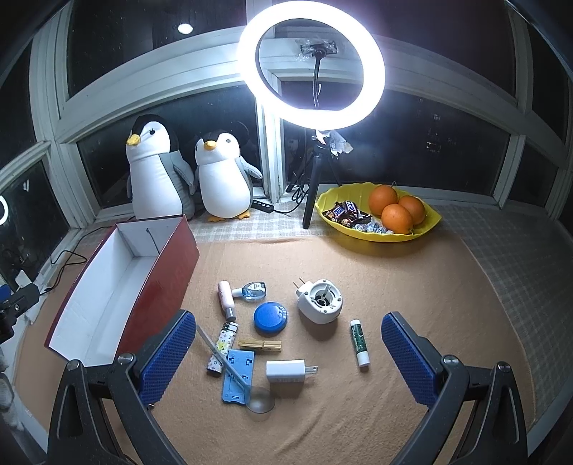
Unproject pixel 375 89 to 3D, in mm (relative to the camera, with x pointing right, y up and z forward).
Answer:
(134, 244, 254)

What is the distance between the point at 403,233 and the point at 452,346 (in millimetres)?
255

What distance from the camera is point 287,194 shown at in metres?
0.60

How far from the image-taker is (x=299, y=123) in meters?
0.39

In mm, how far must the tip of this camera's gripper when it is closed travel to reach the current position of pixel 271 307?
210

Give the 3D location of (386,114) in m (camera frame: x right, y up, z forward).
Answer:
(0.266, 0.360, 0.471)

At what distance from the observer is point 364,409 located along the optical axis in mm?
218

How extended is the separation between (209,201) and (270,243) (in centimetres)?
18.2

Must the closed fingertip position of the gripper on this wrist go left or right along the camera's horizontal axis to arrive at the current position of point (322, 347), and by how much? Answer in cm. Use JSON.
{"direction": "right", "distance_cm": 4.8}

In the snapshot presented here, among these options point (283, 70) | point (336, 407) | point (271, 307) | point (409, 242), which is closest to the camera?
point (336, 407)

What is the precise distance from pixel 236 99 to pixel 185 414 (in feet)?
2.08

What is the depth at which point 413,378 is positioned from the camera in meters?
0.07

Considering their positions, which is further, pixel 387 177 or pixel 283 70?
pixel 387 177

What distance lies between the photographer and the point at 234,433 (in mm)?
200

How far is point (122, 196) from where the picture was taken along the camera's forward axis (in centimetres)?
60.4

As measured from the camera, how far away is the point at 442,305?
0.32 metres

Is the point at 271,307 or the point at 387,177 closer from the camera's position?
the point at 271,307

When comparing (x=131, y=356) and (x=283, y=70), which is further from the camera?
(x=283, y=70)

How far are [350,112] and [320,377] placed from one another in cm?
41.8

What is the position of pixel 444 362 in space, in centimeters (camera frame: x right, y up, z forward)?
(6.1, -4.4, 6.2)

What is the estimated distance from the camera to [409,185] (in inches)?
24.15

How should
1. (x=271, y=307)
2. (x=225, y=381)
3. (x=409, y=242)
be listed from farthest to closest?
1. (x=409, y=242)
2. (x=271, y=307)
3. (x=225, y=381)

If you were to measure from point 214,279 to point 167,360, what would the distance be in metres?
0.33

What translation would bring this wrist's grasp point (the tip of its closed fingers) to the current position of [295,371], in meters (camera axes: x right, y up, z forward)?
(0.008, -0.112, 0.108)

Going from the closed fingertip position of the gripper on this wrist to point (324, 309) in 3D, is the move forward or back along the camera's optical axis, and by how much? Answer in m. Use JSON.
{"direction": "forward", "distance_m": 0.163}

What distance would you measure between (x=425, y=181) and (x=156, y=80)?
0.82m

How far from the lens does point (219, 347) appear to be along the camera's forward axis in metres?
0.28
